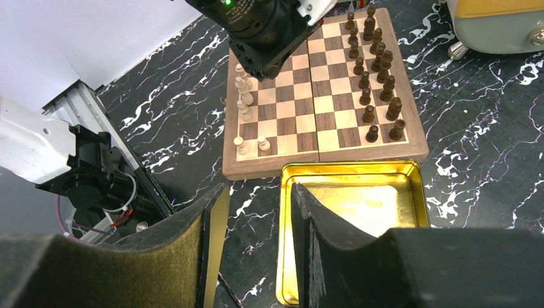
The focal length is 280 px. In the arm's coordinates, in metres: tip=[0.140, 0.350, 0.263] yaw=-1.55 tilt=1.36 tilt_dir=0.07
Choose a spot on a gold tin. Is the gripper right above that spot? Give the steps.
Gold tin: pixel (350, 169)
Spot straight below the gripper: (309, 255)
Error right in the image ≈ 0.066 m
Error up in the image ≈ 0.102 m
Image right, in the arm's axes = (cos(yaw), sin(yaw)) = (cos(-1.55), sin(-1.55)) = (0.021, -1.000)
Image up, in the arm's axes = (-sin(yaw), cos(yaw)) = (1.000, 0.021)
Move = error right * image right + error up * image up = 0.066 * (0.021, -1.000) + 0.102 * (1.000, 0.021) = (0.103, -0.064) m
Goal = tip + move = (0.140, 0.350) + (0.103, -0.064) = (0.243, 0.286) m
Distance to move = sqrt(0.103^2 + (-0.064)^2) = 0.121 m
Lined up (within 0.02 m)? 0.121 >= 0.02, so no
